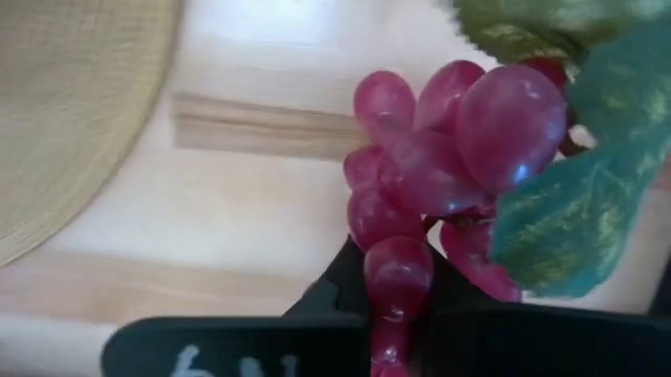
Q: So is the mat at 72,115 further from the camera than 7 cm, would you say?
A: Yes
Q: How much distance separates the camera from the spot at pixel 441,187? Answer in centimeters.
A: 8 cm from the camera.
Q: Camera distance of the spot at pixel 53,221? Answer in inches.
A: Close to 6 in.
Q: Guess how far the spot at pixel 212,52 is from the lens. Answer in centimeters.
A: I'd say 13 cm.
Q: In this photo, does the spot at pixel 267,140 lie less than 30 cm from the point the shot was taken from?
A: Yes
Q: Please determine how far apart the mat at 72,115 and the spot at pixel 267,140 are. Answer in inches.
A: About 3 in apart.
